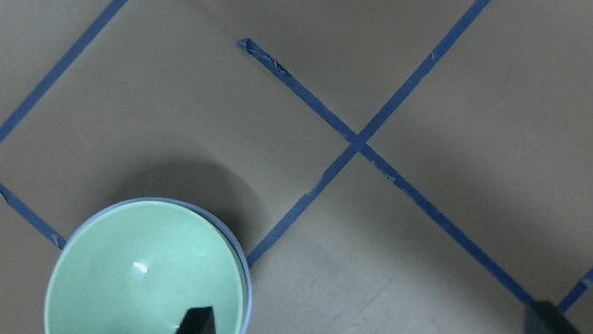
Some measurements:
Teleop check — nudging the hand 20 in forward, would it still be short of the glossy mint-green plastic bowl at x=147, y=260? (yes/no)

No

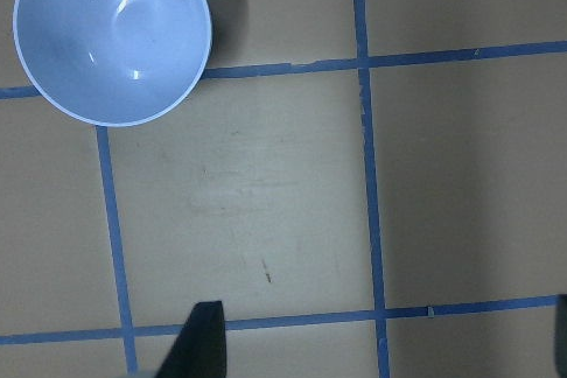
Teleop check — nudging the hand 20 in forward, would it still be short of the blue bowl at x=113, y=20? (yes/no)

No

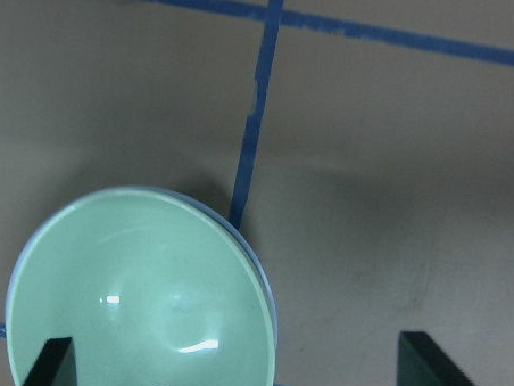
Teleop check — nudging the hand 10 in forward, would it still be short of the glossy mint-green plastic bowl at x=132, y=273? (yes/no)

No

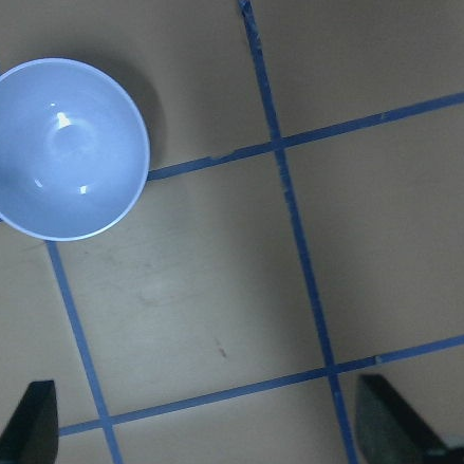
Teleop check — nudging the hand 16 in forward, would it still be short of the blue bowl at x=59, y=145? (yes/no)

No

